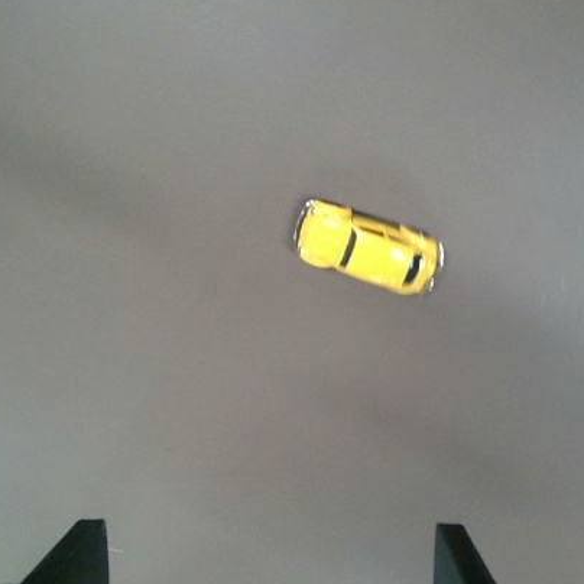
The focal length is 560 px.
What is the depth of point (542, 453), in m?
0.495
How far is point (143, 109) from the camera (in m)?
0.408
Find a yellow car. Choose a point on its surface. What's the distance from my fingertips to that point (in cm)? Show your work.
Where the fingertips would meet: at (276, 535), depth: about 16.4 cm
Yellow car: at (391, 256), depth: about 40.3 cm
Ahead = object depth - fingertip depth = 40.3 - 16.4 = 23.9 cm
Right of the fingertips: about 6.7 cm
Down from the fingertips: about -11.4 cm
Straight-line distance = sqrt(ahead^2 + right^2 + down^2) = sqrt(23.9^2 + 6.7^2 + (-11.4)^2) = 27.3 cm
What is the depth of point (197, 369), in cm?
48.6
